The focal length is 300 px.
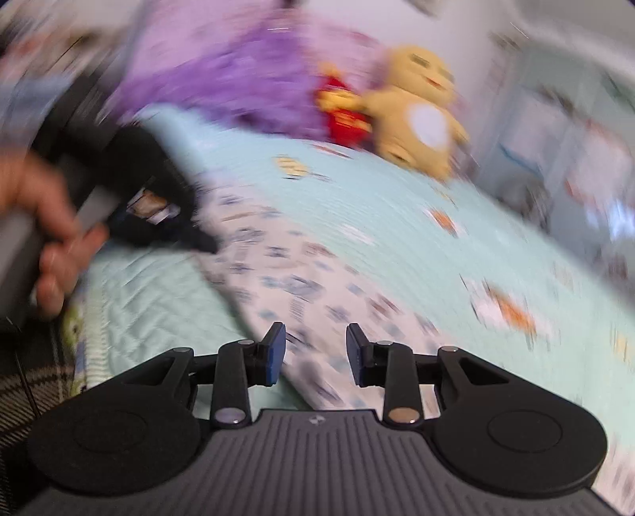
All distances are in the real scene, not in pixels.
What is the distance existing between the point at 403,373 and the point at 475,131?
7.913ft

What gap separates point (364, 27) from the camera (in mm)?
997

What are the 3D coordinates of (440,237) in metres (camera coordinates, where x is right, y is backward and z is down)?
(0.219, -0.505, -0.041)

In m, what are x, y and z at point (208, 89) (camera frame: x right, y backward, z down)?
(-0.295, -0.655, -0.456)

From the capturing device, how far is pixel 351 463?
0.042m

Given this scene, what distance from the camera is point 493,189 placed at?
2119 mm

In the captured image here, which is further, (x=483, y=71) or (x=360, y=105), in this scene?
(x=483, y=71)

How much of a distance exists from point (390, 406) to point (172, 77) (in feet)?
2.930

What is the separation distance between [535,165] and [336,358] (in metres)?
2.462

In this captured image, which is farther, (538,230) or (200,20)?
(538,230)

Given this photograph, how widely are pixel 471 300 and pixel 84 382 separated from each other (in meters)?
0.395

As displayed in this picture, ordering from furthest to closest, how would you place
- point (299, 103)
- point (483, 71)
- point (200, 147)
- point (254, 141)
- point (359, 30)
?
1. point (483, 71)
2. point (359, 30)
3. point (299, 103)
4. point (254, 141)
5. point (200, 147)

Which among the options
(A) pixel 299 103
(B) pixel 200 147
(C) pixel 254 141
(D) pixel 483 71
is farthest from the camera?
(D) pixel 483 71

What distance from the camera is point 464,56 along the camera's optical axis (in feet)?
4.691

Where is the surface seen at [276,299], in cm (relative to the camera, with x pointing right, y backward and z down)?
(-3.2, -22.0, 2.9)

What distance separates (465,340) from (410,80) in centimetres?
114.3

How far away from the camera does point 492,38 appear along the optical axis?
1429 millimetres

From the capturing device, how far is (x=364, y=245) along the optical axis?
1.212 feet

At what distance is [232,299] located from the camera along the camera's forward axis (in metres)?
0.204

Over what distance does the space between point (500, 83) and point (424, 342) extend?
252.3cm

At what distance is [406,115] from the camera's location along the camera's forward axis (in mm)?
1055

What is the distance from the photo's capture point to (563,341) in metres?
0.331

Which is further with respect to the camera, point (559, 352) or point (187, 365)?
point (559, 352)
